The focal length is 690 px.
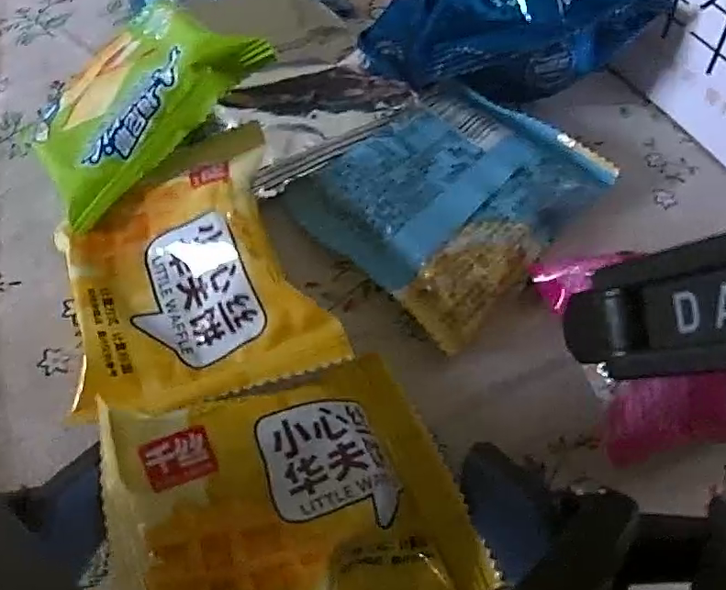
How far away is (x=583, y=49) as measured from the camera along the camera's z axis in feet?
0.685

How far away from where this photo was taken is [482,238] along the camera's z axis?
0.186 m

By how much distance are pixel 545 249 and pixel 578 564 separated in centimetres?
13.6

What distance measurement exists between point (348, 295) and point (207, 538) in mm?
83

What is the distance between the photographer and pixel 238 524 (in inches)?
4.94

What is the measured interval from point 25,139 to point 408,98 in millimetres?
134

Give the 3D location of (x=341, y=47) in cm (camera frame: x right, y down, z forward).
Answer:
(-0.6, -7.9, 20.9)

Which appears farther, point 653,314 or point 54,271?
point 54,271

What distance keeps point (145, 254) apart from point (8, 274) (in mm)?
52

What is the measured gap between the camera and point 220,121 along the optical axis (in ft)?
0.623

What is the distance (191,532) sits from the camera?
4.86 inches

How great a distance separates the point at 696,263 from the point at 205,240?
0.378 ft

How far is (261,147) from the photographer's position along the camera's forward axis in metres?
0.180

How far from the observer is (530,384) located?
176 mm

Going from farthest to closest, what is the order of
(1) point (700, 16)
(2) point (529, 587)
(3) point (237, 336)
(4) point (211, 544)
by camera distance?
(1) point (700, 16) → (3) point (237, 336) → (4) point (211, 544) → (2) point (529, 587)

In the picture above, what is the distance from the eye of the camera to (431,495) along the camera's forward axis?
0.434 ft

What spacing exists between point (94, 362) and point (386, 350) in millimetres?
74

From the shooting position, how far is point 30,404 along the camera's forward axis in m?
0.160

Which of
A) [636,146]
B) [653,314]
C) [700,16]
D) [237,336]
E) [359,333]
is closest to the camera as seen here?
[653,314]

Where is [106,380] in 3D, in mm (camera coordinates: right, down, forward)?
(-60, 20, 150)

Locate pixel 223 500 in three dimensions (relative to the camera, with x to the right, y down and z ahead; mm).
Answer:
(-27, 40, 128)

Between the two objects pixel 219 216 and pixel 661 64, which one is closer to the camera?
pixel 219 216

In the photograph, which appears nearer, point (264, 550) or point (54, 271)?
point (264, 550)
